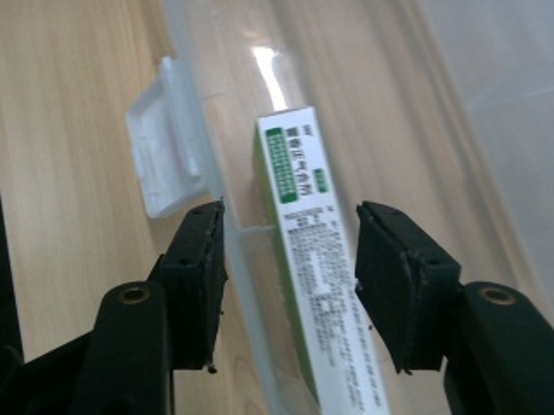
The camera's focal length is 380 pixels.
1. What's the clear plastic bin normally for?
Storing or holding items
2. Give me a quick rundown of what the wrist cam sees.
A black two-finger gripper is open over a long, narrow printed box with white and green faces. The box sits in a clear plastic bin with a latch tab on its side. The bin is on a light wood-grain surface.
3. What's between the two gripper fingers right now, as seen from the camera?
The long printed box
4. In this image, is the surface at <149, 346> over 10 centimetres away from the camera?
nope
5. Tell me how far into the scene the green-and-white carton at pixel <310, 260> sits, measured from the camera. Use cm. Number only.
16.4
